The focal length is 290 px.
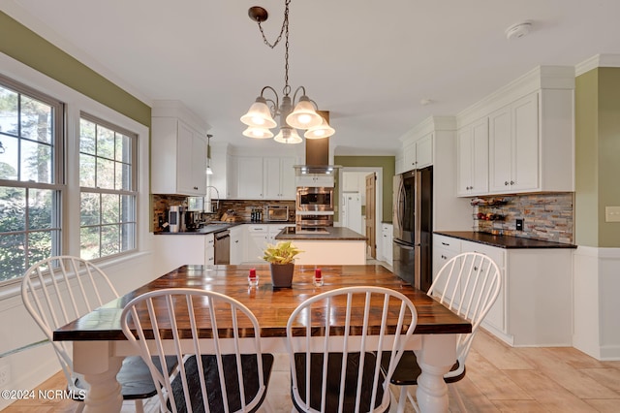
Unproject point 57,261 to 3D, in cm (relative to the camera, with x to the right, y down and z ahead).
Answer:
(-189, 41, 215)

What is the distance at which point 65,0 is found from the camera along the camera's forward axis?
1.68m

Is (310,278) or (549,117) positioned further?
(549,117)

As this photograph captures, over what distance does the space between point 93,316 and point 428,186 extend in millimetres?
3695

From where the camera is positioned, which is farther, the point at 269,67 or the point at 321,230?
the point at 321,230

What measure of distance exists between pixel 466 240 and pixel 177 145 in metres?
3.37

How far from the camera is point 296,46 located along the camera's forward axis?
2.12m

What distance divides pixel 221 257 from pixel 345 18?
3294 mm

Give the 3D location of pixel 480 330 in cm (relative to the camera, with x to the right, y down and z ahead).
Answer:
(164, 118, 275)

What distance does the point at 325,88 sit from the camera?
289 centimetres

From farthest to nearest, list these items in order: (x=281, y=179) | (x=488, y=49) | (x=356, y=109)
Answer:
(x=281, y=179), (x=356, y=109), (x=488, y=49)

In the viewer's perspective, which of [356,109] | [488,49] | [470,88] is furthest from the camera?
[356,109]

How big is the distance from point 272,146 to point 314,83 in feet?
9.32

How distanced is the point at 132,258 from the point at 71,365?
1.93m

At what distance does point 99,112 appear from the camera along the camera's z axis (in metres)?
2.48

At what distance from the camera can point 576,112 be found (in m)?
2.41

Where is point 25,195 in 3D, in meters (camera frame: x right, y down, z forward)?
(-1.89, -0.07, 1.90)

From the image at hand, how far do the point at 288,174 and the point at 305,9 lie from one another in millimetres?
4100

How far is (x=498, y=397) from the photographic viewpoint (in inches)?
70.0

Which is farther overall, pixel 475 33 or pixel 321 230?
pixel 321 230

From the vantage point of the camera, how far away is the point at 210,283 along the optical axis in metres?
1.59

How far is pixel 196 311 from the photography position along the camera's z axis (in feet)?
3.83

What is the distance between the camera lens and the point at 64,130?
2.18 meters
